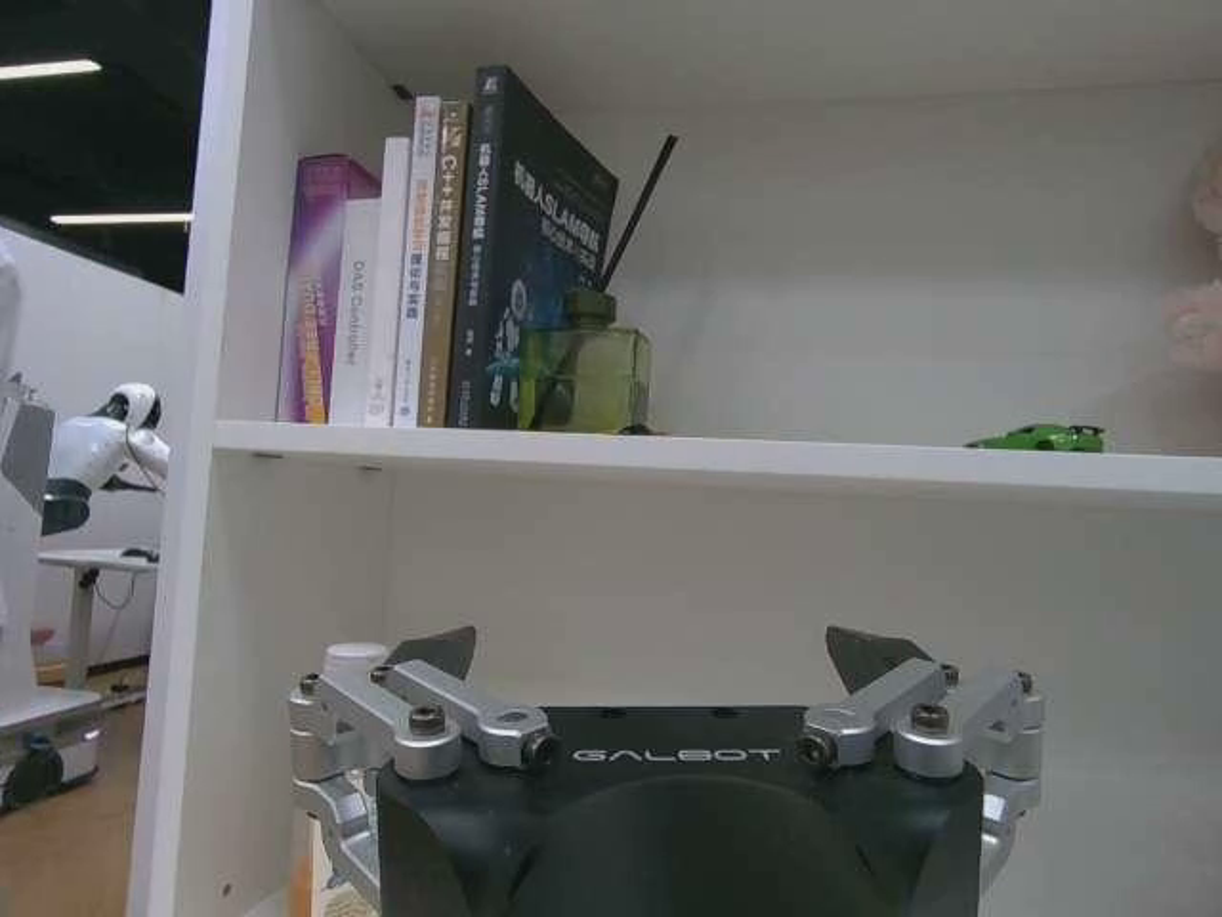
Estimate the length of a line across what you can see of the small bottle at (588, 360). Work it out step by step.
Actual size: about 9.4 cm
Edge pixels: (522, 358), (650, 362)
Size in the image = sqrt((650 - 522)^2 + (362 - 358)^2) = 128 px
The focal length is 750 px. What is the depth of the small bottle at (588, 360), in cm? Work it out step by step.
Depth = focal length * actual size / size in the image = 750 * 9.4 / 128 = 55.1 cm
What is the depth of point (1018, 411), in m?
0.59
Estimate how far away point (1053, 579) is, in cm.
57.7
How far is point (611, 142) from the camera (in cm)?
67.7
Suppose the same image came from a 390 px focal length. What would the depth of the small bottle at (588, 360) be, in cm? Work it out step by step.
Depth = focal length * actual size / size in the image = 390 * 9.4 / 128 = 28.6 cm
